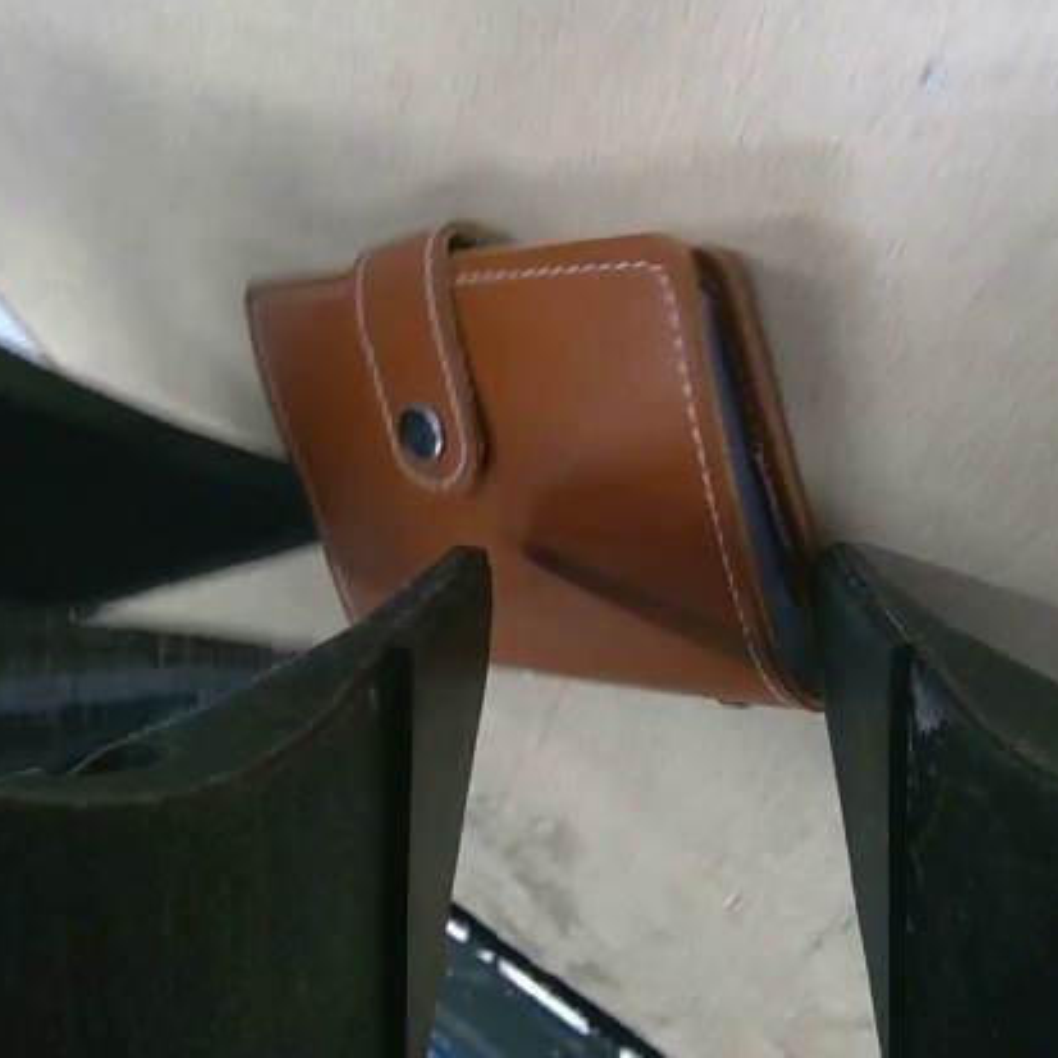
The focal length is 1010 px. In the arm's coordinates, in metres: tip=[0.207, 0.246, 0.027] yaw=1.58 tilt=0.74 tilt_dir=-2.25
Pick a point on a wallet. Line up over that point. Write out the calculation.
Wallet: at (564, 406)
Going straight down, the gripper lands at: (649, 563)
Offset right in the picture ≈ -0.011 m
Offset up in the picture ≈ 0.024 m
Picture right, in the arm's axes = (cos(yaw), sin(yaw)) = (cos(1.58), sin(1.58)) = (-0.009, 1.000)
Picture up, in the arm's axes = (-sin(yaw), cos(yaw)) = (-1.000, -0.009)
Move = offset right × picture right + offset up × picture up = -0.011 × (-0.009, 1.000) + 0.024 × (-1.000, -0.009) = (-0.024, -0.011) m
New position = tip + move = (0.207, 0.246) + (-0.024, -0.011) = (0.183, 0.235) m
Length of the move = √((-0.024)² + (-0.011)²) = 0.026 m
Lined up before moving (within 0.02 m)? 0.026 ≥ 0.02, so no
